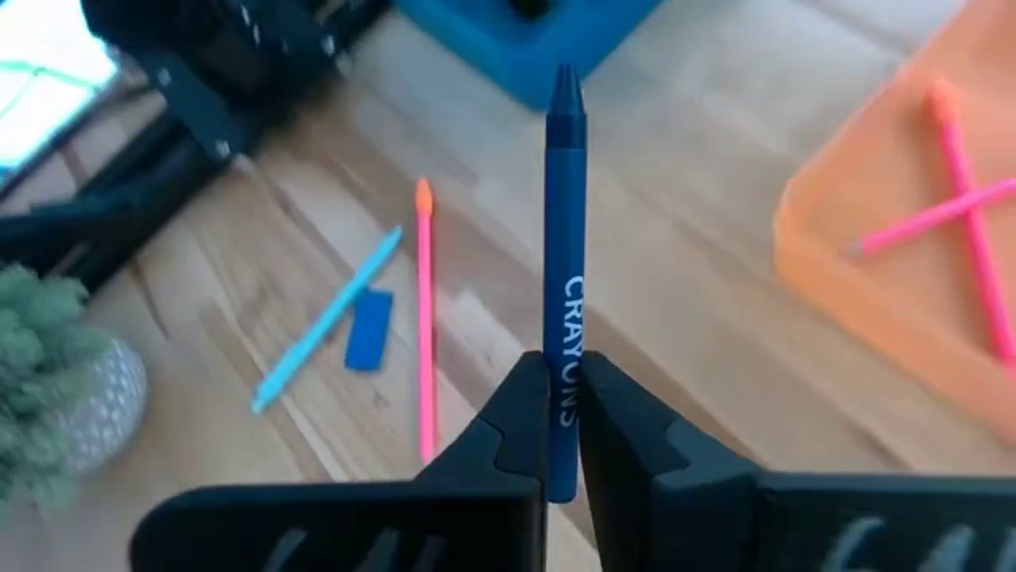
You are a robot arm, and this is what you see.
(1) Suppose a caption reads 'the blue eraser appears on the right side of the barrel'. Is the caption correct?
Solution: no
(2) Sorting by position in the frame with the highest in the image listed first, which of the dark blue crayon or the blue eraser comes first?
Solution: the dark blue crayon
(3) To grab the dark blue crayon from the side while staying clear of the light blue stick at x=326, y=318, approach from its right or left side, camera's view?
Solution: right
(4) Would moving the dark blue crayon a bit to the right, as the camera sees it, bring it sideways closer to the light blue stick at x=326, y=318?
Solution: no
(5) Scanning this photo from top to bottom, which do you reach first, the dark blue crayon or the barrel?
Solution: the dark blue crayon
